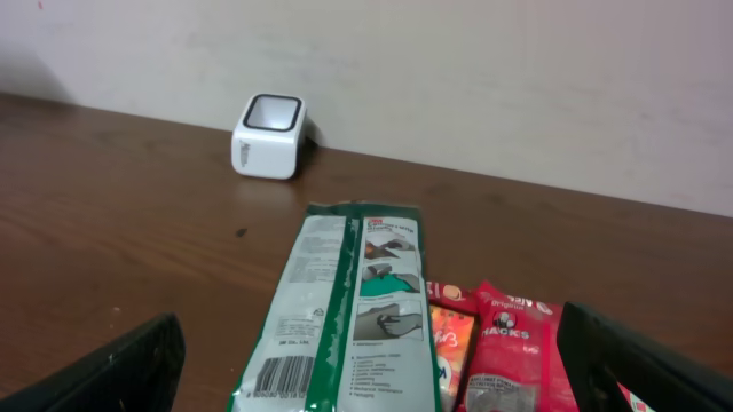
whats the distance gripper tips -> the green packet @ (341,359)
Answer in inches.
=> 6.9in
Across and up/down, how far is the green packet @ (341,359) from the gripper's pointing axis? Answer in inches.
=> Left 0.6in, then down 5.2in
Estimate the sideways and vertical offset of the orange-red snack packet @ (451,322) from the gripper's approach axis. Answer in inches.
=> Right 2.7in, then down 5.2in
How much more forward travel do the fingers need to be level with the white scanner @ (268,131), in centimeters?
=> 42.4cm
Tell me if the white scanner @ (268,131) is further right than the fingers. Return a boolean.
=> False
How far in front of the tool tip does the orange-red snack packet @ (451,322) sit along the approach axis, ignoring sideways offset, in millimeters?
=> 152mm
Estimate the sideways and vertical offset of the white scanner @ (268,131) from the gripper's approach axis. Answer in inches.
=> Left 5.1in, then down 1.8in
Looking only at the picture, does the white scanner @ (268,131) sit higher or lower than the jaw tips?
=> Higher
